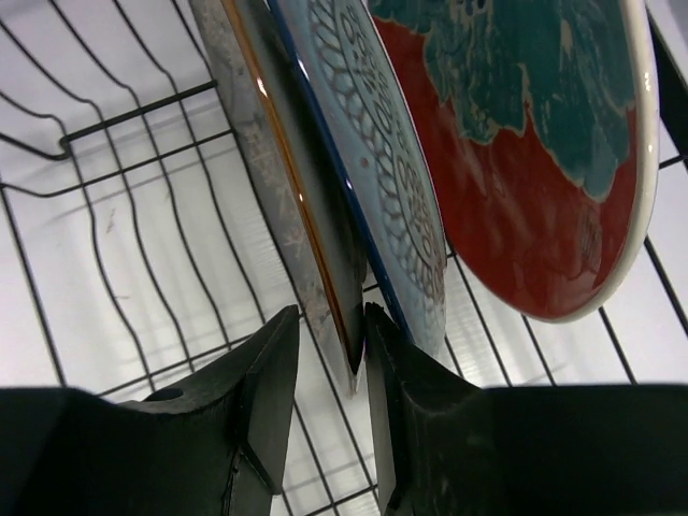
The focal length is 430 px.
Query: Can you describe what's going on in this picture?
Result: A black two-fingered gripper is reaching into a black wire dish rack, with its fingers on either side of the edge of a brown-rimmed plate. Next to that plate stand a pale blue one with a raised design and a red and teal one with a cream rim. The rack sits on a white surface.
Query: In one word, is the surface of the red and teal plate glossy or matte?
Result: Glossy
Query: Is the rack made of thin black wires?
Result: Yes, the rack is made of thin black wires.
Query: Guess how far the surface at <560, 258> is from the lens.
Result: 6.6 in
